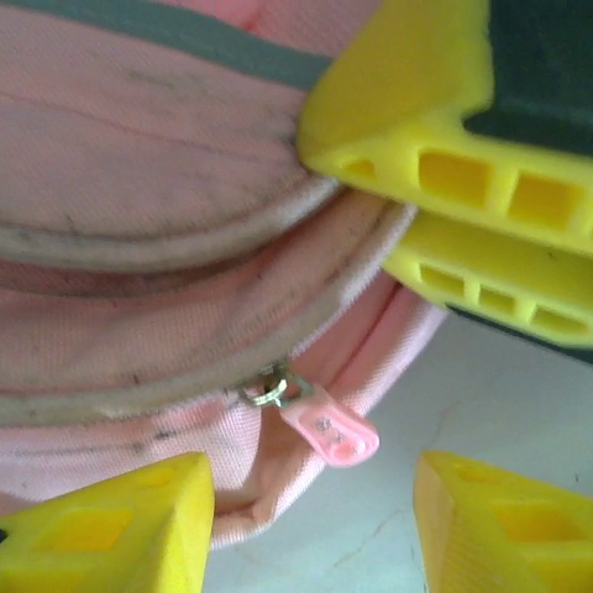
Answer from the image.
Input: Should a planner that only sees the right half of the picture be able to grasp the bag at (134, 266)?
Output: no
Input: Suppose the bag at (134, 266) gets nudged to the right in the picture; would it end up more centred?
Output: yes
